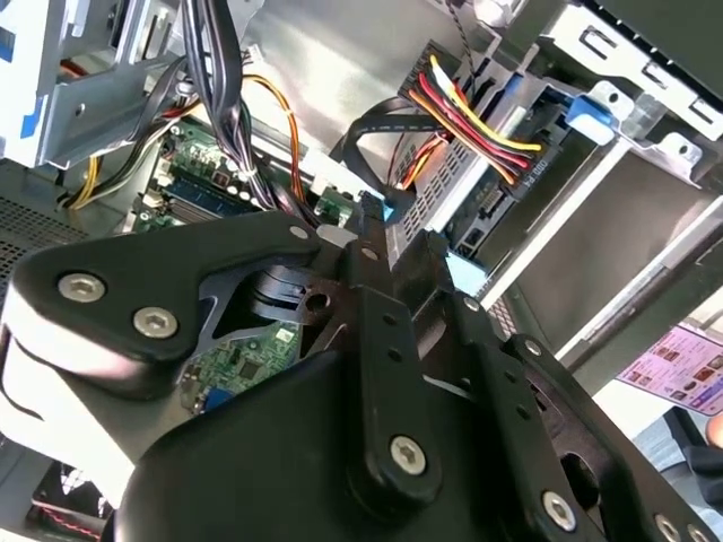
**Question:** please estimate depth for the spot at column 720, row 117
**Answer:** 0.146 m

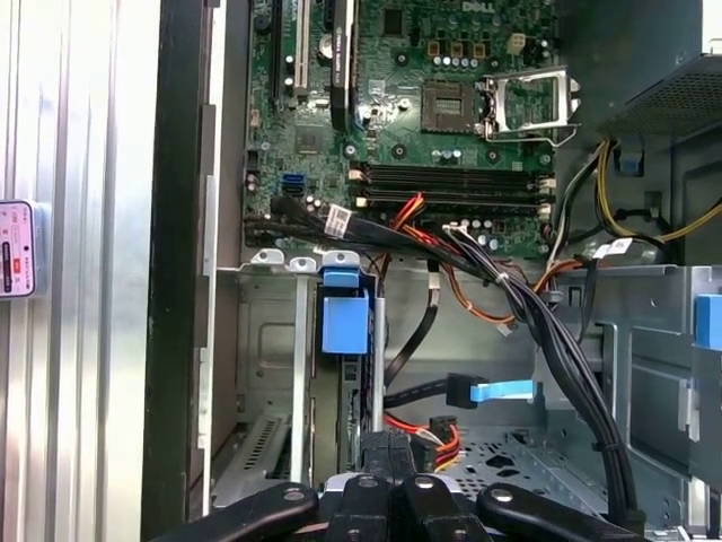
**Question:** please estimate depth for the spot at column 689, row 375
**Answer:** 0.210 m

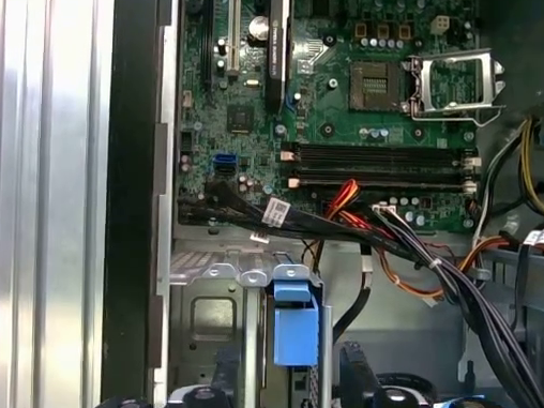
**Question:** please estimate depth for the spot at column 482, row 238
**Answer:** 0.336 m

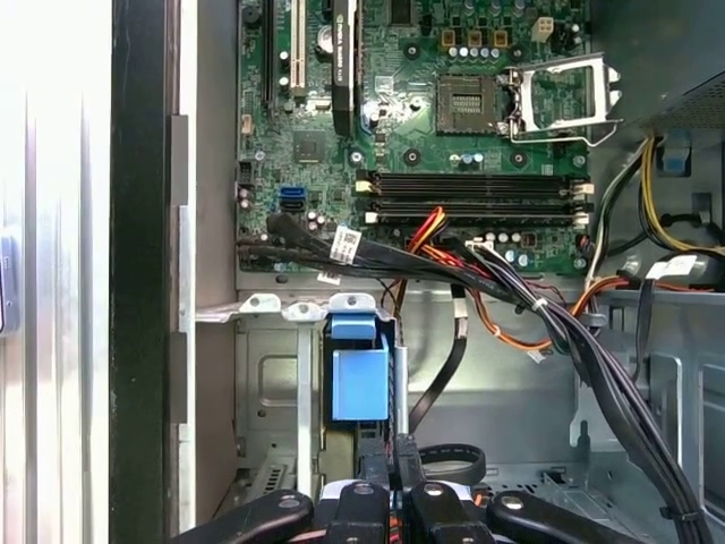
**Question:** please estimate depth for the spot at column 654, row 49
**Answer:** 0.257 m

